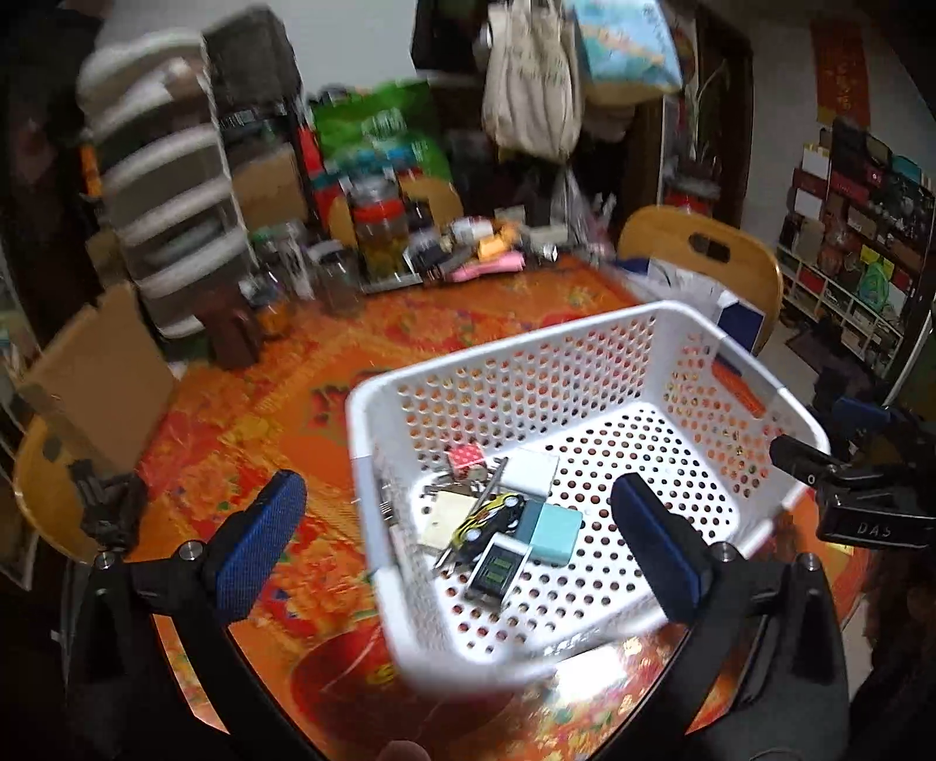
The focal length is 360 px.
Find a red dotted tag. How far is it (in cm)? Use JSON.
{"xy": [465, 457], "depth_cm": 30.4}
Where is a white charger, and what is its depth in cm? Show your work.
Position in the image: (531, 473)
Opposite edges: (506, 463), (553, 477)
Apparent size = sqrt((553 - 506)**2 + (477 - 463)**2) = 49 px
Physical size ~ 4.2 cm
Distance = focal length * physical size / apparent size = 360 * 4.2 / 49 = 30.9 cm
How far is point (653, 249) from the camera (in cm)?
70.1
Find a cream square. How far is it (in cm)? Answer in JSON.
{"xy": [446, 518], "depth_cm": 26.7}
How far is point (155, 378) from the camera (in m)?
0.424
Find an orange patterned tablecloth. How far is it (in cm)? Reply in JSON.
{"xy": [246, 410], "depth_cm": 43.3}
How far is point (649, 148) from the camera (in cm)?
160.5
